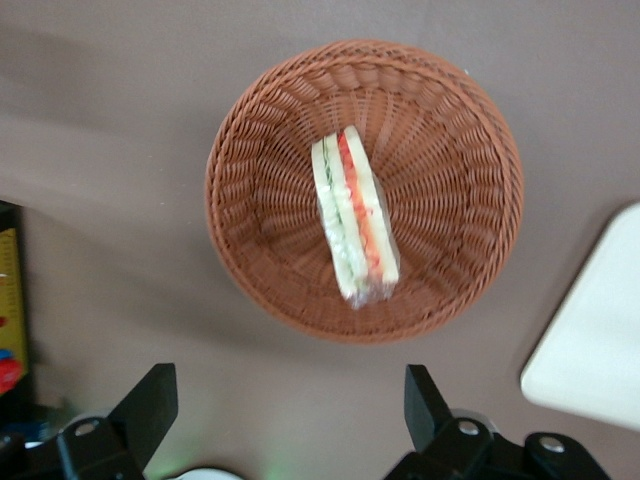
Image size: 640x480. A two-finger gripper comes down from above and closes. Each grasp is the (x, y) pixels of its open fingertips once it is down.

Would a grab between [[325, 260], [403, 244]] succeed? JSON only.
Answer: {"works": true}

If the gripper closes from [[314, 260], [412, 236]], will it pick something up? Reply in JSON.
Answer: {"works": true}

